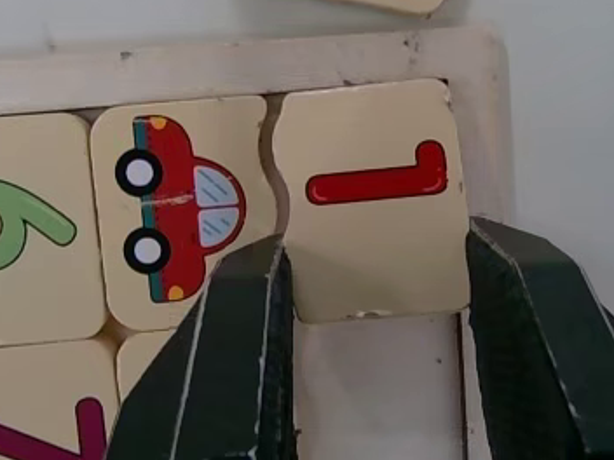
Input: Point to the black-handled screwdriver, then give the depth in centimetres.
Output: black-handled screwdriver not found
Input: Distance of the car picture tile from the lens (centimetres)?
Output: 10.5 cm
